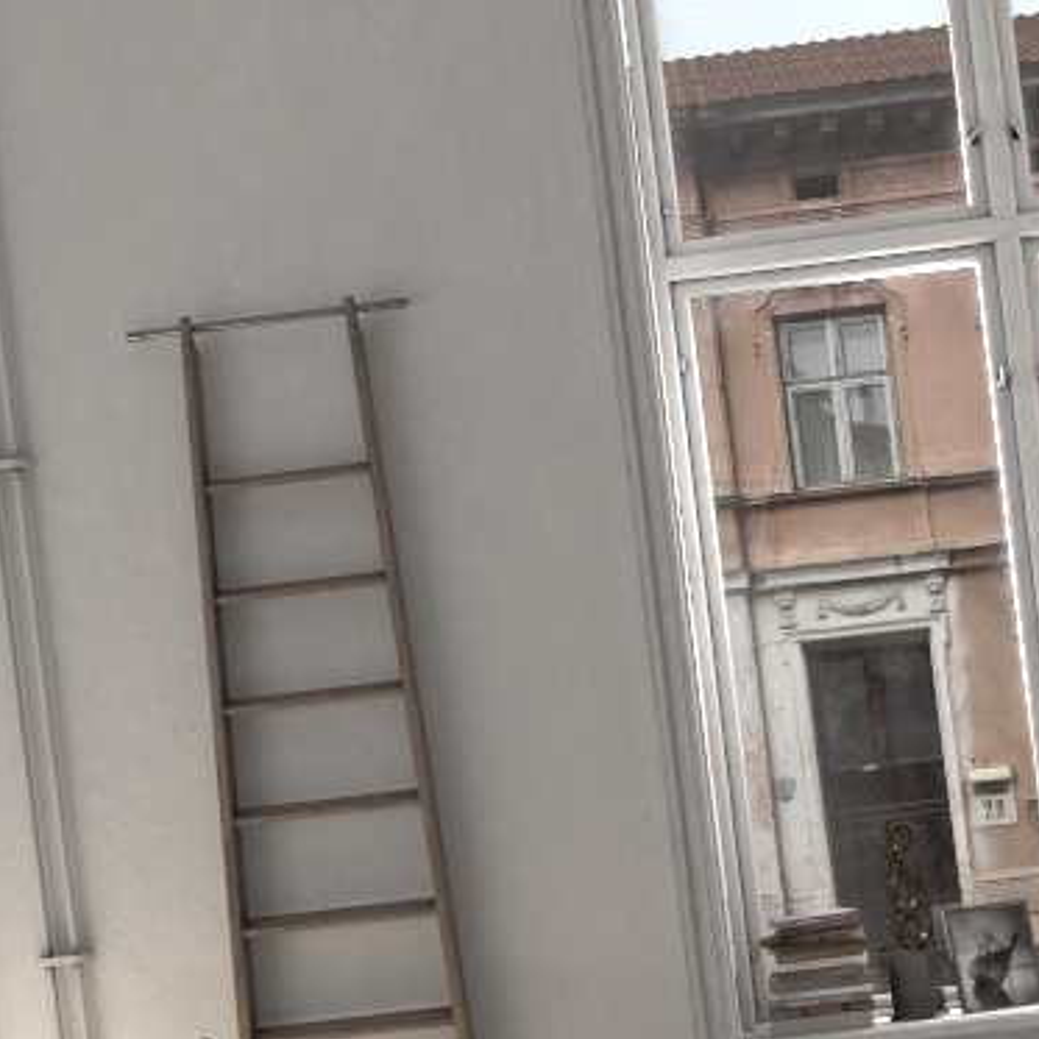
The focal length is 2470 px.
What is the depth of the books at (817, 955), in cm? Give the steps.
Edge pixels: (768, 960), (867, 951)
True size ~ 24.5 cm
Apparent size = sqrt((867 - 768)**2 + (960 - 951)**2) = 99 px
Distance from the camera = focal length * true size / apparent size = 2470 * 24.5 / 99 = 611.3 cm
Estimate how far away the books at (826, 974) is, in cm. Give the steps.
Edge pixels: (768, 978), (870, 974)
True size ~ 25.3 cm
Apparent size = sqrt((870 - 768)**2 + (978 - 974)**2) = 102 px
Distance from the camera = focal length * true size / apparent size = 2470 * 25.3 / 102 = 612.7 cm
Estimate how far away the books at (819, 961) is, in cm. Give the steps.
Edge pixels: (768, 961), (869, 957)
True size ~ 25.0 cm
Apparent size = sqrt((869 - 768)**2 + (961 - 957)**2) = 101 px
Distance from the camera = focal length * true size / apparent size = 2470 * 25.0 / 101 = 611.4 cm
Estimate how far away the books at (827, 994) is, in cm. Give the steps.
Edge pixels: (768, 999), (874, 994)
True size ~ 26.1 cm
Apparent size = sqrt((874 - 768)**2 + (999 - 994)**2) = 106 px
Distance from the camera = focal length * true size / apparent size = 2470 * 26.1 / 106 = 608.2 cm
